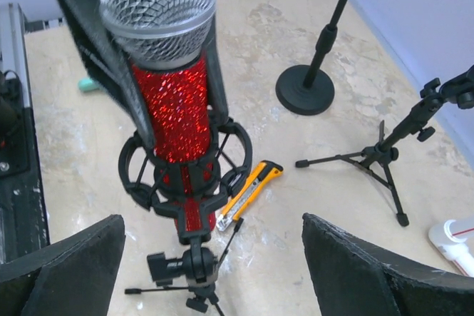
Looking at this frame, how far are the fingertips from the yellow utility knife seen at (x=267, y=171)?
(a) 540mm
(b) 364mm
(c) 802mm
(d) 245mm
b
